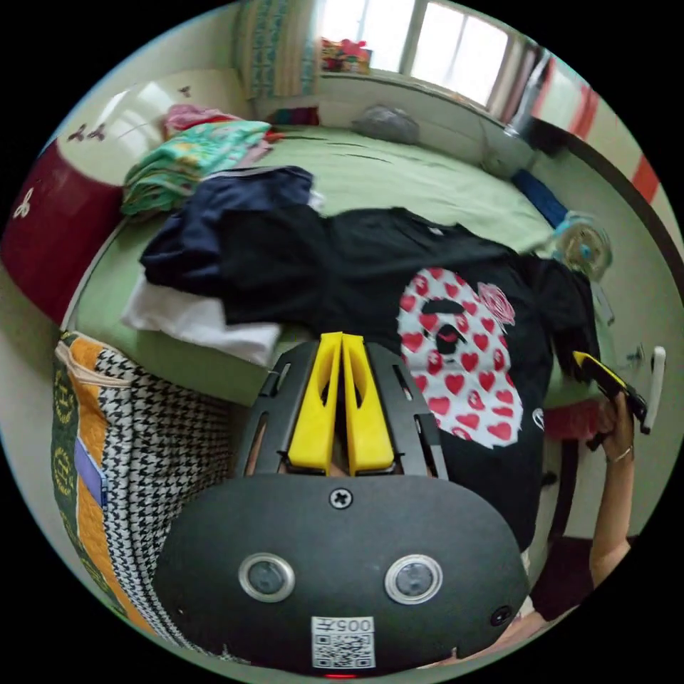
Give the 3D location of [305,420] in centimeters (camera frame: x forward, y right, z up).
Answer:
(7.4, -1.5, -2.9)

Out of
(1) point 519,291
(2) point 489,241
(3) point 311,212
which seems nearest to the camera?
(3) point 311,212

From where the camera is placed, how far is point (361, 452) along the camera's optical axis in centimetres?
6.5

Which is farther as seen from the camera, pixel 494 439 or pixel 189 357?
pixel 189 357

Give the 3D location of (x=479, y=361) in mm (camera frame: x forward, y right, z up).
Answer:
(309, 242, -27)

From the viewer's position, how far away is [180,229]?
208mm

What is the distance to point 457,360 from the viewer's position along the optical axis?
30.9 centimetres

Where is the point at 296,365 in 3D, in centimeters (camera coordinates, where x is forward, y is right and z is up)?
(9.7, -2.4, -1.0)

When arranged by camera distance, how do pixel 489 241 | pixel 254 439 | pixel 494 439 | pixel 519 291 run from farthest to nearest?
pixel 489 241 > pixel 519 291 > pixel 494 439 > pixel 254 439

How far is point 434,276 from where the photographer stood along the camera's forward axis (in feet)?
1.18

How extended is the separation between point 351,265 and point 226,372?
0.28 meters

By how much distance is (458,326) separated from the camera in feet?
1.08

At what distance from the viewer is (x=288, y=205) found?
301 millimetres

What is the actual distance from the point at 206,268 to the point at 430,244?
45.0 cm

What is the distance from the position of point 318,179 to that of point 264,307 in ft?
1.59

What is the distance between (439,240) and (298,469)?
51.7 centimetres

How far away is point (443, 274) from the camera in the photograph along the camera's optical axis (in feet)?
1.20

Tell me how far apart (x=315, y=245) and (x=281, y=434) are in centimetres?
32.8

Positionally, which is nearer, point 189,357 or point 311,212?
point 189,357

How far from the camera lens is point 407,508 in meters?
0.04

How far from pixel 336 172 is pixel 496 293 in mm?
605

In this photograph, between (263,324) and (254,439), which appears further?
(263,324)

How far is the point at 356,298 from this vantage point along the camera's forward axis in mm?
325
